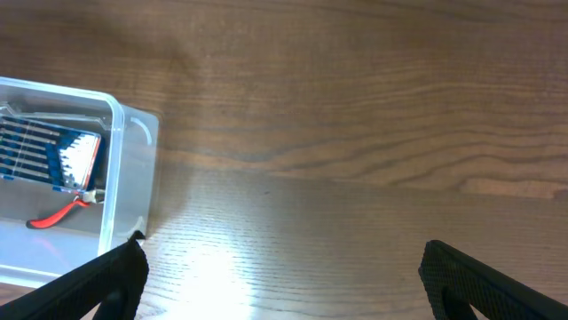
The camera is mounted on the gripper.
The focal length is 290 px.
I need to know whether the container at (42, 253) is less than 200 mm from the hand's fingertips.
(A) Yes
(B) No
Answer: B
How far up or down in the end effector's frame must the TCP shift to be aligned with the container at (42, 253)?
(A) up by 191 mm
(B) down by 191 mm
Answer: B
